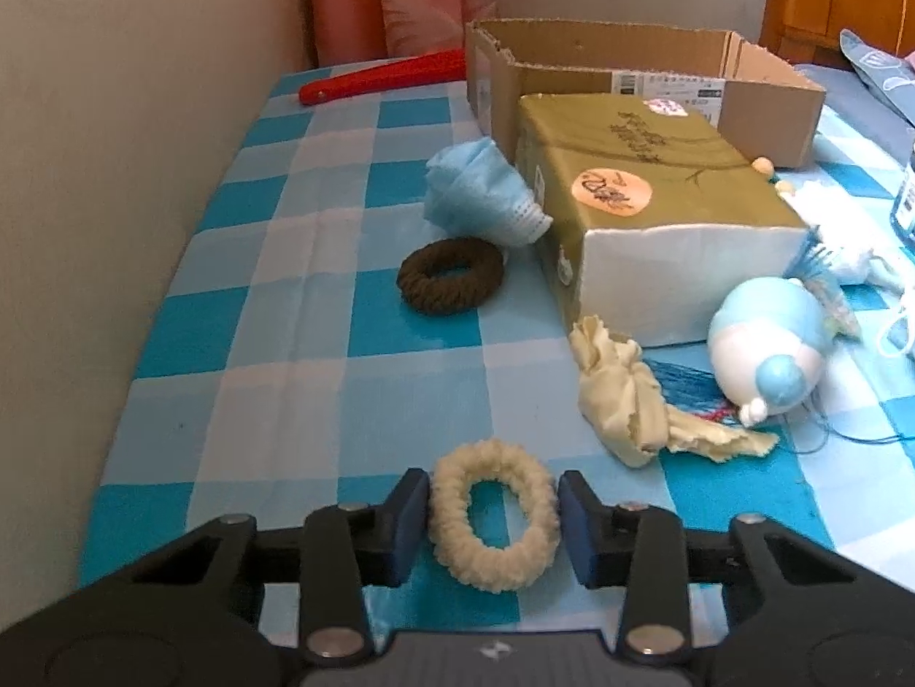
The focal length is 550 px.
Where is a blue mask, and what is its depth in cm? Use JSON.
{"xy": [479, 193], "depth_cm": 20.4}
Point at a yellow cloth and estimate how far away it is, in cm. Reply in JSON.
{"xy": [620, 398], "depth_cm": 17.2}
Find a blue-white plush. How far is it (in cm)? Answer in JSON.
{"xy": [770, 339], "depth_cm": 16.7}
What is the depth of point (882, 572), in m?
0.15
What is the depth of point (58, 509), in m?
0.15
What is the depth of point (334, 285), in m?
0.25
